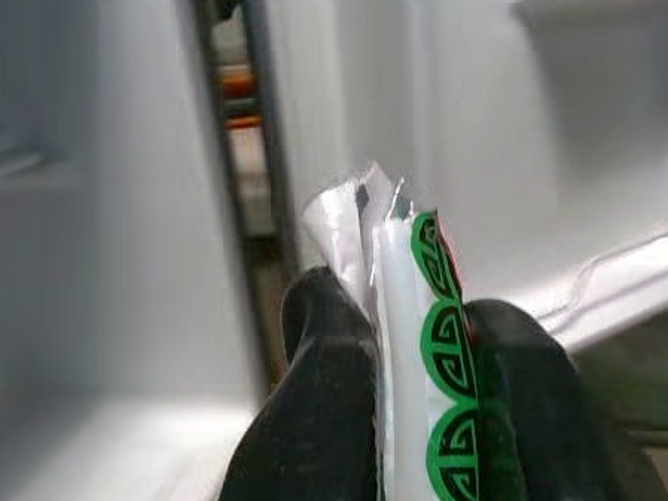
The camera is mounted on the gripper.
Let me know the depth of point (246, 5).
approximately 0.272 metres
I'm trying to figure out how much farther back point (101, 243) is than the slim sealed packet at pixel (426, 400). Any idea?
approximately 0.291 metres
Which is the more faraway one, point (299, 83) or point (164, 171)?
point (164, 171)
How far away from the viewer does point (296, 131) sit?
approximately 0.285 metres
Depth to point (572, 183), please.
approximately 0.393 metres
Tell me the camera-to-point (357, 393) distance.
approximately 0.067 metres
